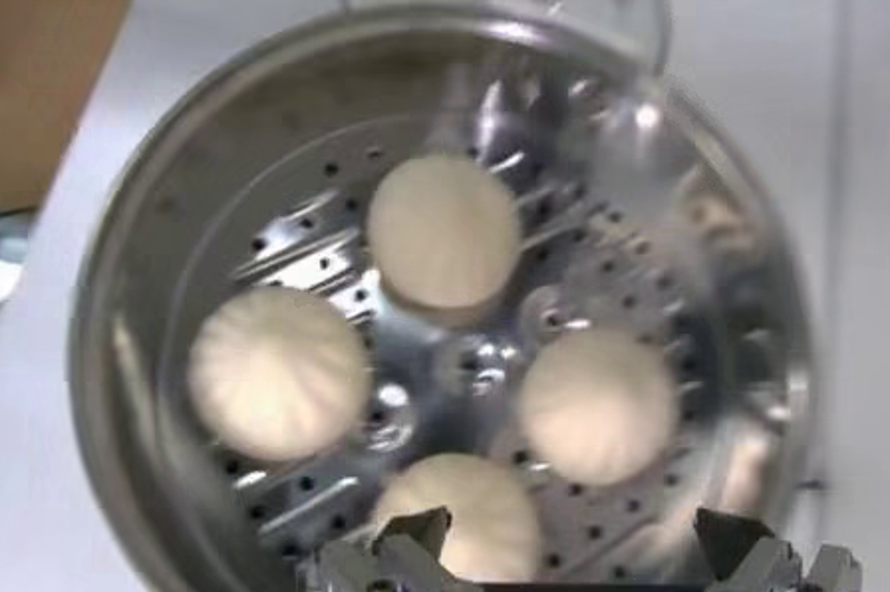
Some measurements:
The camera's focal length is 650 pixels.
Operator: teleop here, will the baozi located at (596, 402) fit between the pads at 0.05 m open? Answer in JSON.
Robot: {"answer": false}
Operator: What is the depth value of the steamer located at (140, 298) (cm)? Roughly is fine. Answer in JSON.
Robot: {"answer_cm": 27}
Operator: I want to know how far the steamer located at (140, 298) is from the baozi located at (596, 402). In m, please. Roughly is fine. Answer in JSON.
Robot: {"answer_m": 0.20}
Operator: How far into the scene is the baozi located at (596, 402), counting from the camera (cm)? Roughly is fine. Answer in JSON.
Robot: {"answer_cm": 29}
